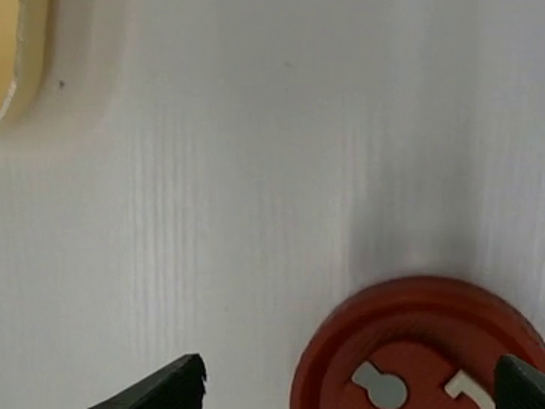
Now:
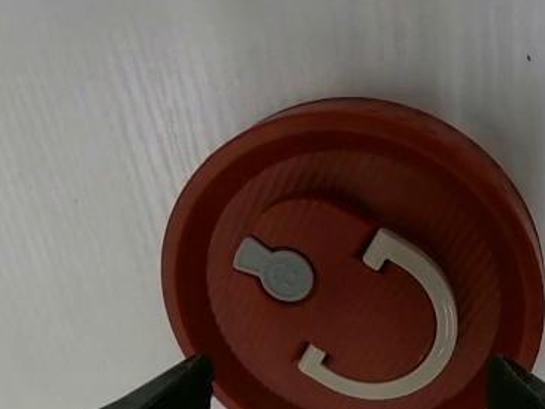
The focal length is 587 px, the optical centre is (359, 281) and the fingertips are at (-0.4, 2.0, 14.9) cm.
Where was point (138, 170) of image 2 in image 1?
[283, 300]
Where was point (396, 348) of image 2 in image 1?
out of view
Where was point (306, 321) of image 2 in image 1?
out of view
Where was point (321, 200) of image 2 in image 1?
[424, 345]
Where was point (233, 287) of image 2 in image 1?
[344, 394]
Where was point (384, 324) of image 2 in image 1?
out of view
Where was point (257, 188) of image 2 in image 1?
[378, 329]
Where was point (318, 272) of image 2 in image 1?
[411, 392]
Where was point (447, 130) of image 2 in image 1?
[513, 312]
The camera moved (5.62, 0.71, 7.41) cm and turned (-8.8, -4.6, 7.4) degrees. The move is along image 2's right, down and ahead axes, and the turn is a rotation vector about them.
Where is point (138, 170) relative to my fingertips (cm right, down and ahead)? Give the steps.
Same point in image 1: (283, 300)
Lens distortion: small
Without the rotation = (283, 300) rotated by (8.8, 4.6, -7.4) degrees = (327, 216)
Shift in x = 327 − 138 = 189 px
Pixels from centre = 327 − 359 = -32 px
Depth = (focal length × move right − pixels from centre × move ahead) ÷ shift = (587 × 5.62 − (-32) × 7.41) ÷ 189 = (3298.94 − (-237.12)) ÷ 189 = 3536.06 ÷ 189 = 18.7 cm
Right of the camera = (x − centre x) × depth ÷ focal length = (138 − 359) × 18.7 ÷ 587 = -7.0 cm
Down from the camera = (y − centre y) × depth ÷ focal length = (170 − 281) × 18.7 ÷ 587 = -3.5 cm
Offset = (right, down, depth) − fingertips = (-7.0, -3.5, 18.7) − (-0.4, 2.0, 14.9) = (-6.6, -5.5, 3.8) cm
Between the fingers? no
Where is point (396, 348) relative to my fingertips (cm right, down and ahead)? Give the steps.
Same point in image 1: out of view, so can't triangulate
Depth by eye ≈ 17.5 cm
Right of the camera = (x − centre x) × depth ÷ focal length = (396 − 359) × 17.5 ÷ 587 = 1.1 cm
Down from the camera = (y − centre y) × depth ÷ focal length = (348 − 281) × 17.5 ÷ 587 = 2.0 cm
Offset = (right, down, depth) − fingertips = (1.1, 2.0, 17.5) − (-0.4, 2.0, 14.9) = (1.5, 0.0, 2.6) cm
Between the fingers? no
